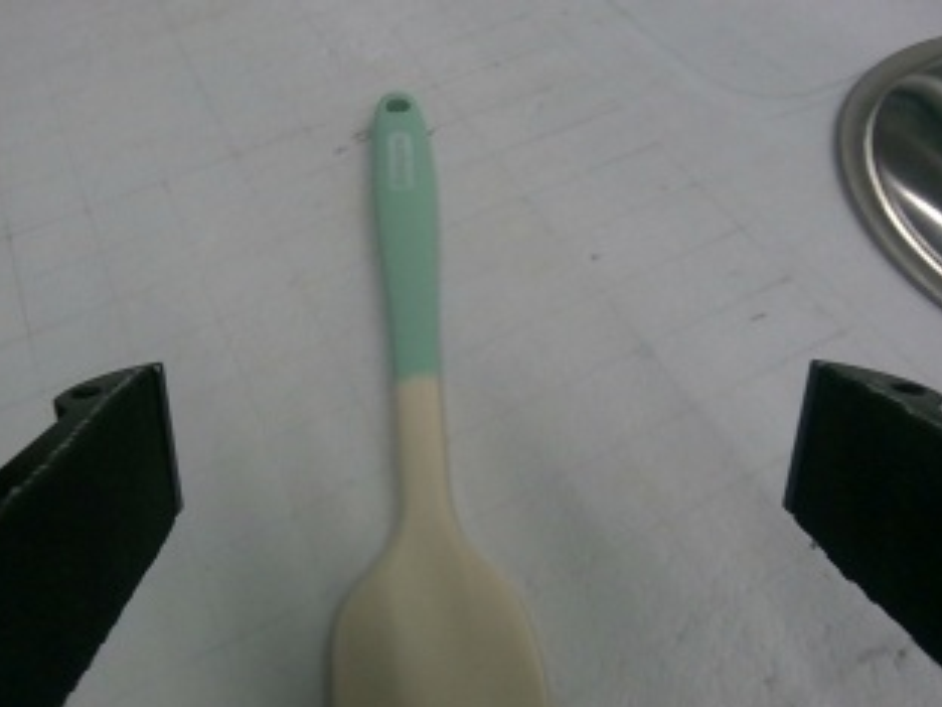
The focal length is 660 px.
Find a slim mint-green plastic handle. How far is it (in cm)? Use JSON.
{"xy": [400, 137], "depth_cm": 19.9}
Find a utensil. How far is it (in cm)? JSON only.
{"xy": [436, 657], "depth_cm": 12.9}
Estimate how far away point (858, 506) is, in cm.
7.6
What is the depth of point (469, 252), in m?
0.183
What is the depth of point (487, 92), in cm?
21.8
